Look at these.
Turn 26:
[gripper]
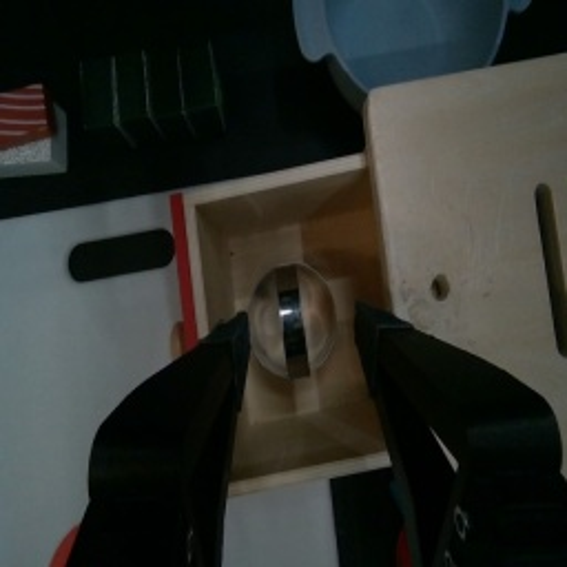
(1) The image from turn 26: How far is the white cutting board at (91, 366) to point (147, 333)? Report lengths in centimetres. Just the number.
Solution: 4.9
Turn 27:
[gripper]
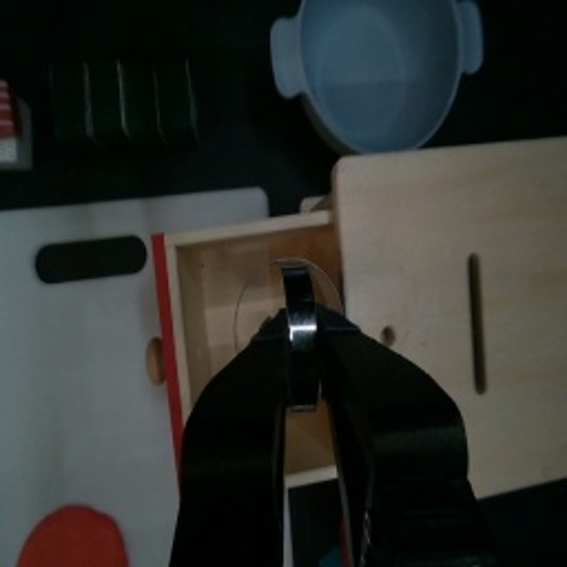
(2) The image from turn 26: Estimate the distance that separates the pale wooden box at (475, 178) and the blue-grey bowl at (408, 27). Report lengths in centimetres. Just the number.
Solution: 18.9
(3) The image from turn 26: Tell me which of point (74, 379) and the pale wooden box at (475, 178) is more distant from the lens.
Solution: point (74, 379)
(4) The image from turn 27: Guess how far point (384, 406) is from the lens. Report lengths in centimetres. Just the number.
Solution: 7.5
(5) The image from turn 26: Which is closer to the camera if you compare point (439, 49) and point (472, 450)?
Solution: point (472, 450)
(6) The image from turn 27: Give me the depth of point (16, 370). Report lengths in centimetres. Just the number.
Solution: 29.1
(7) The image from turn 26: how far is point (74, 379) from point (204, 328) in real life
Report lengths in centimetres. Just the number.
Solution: 17.0
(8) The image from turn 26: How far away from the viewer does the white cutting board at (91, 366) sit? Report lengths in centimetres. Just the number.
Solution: 28.2
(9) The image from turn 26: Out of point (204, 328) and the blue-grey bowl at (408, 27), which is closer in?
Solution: point (204, 328)
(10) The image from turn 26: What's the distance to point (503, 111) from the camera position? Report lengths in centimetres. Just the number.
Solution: 17.0
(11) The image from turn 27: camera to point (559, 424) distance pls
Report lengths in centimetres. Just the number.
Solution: 22.2
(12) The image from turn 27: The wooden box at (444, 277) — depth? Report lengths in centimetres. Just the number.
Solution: 20.9
